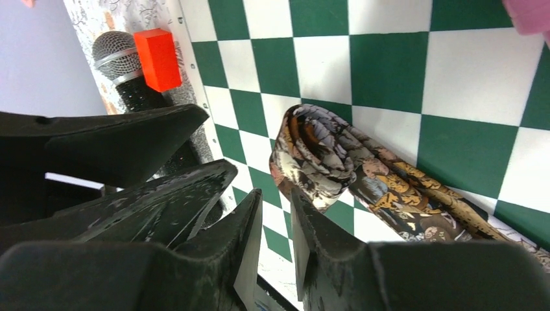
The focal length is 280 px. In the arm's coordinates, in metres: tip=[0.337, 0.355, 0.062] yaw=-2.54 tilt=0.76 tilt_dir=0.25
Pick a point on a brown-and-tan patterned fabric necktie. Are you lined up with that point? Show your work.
Brown-and-tan patterned fabric necktie: pixel (327, 159)
Where the gripper would land, going straight down: (299, 175)
Gap right in the image ≈ 0.012 m
Gap up in the image ≈ 0.014 m
Image right, in the arm's axes = (cos(yaw), sin(yaw)) = (cos(-2.54), sin(-2.54)) = (-0.824, -0.566)
Image up, in the arm's axes = (-sin(yaw), cos(yaw)) = (0.566, -0.824)
Move = gap right × image right + gap up × image up = 0.012 × (-0.824, -0.566) + 0.014 × (0.566, -0.824) = (-0.002, -0.018) m
Goal = tip + move = (0.337, 0.355) + (-0.002, -0.018) = (0.335, 0.337) m
Length of the move = √((-0.002)² + (-0.018)²) = 0.018 m
Lined up (within 0.02 m)? 0.018 < 0.02, so yes
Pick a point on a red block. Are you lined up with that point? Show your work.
Red block: pixel (155, 46)
Where the gripper would land, going straight down: (299, 175)
Gap right in the image ≈ -0.176 m
Gap up in the image ≈ 0.038 m
Image right, in the arm's axes = (cos(yaw), sin(yaw)) = (cos(-2.54), sin(-2.54)) = (-0.824, -0.566)
Image up, in the arm's axes = (-sin(yaw), cos(yaw)) = (0.566, -0.824)
Move = gap right × image right + gap up × image up = -0.176 × (-0.824, -0.566) + 0.038 × (0.566, -0.824) = (0.167, 0.068) m
Goal = tip + move = (0.337, 0.355) + (0.167, 0.068) = (0.504, 0.423) m
Length of the move = √(0.167² + 0.068²) = 0.180 m
Lined up (within 0.02 m)? 0.180 ≥ 0.02, so no
